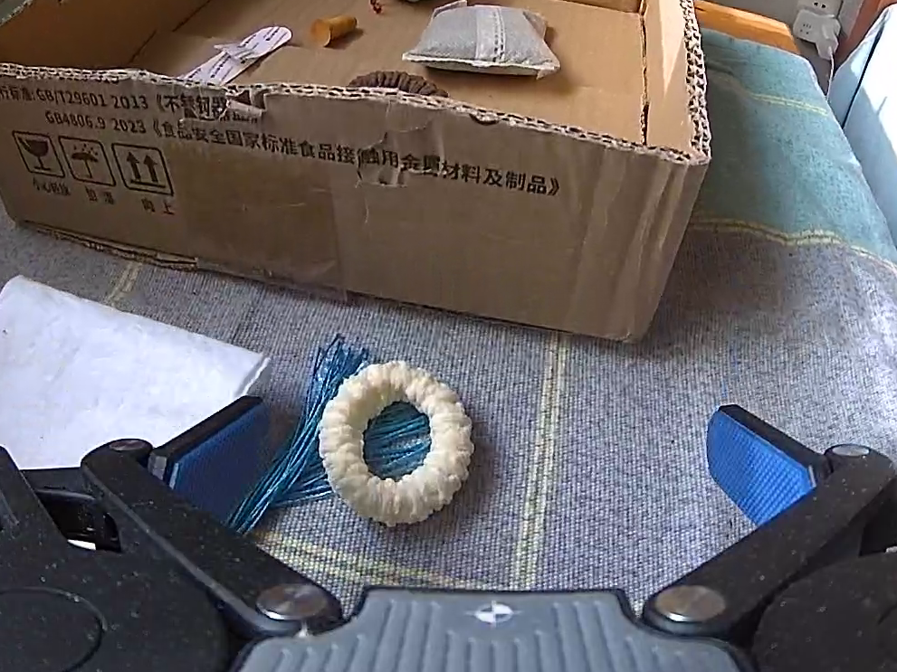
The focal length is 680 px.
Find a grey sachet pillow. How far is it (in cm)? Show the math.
Pixel: (485, 42)
Edge pixels: (424, 32), (549, 46)
Size in pixels = √((549 − 424)² + (46 − 32)²) = 126 px
Actual size ≈ 5.5 cm
Depth = focal length × actual size / size in pixels = 680 × 5.5 / 126 = 29.7 cm
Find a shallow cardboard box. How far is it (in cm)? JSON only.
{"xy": [426, 210], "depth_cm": 18.2}
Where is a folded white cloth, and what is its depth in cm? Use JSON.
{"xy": [82, 382], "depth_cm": 16.2}
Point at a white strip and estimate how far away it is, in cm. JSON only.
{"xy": [245, 52], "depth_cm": 27.9}
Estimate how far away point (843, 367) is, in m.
0.21
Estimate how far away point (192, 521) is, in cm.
7.3
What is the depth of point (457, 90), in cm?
27.6
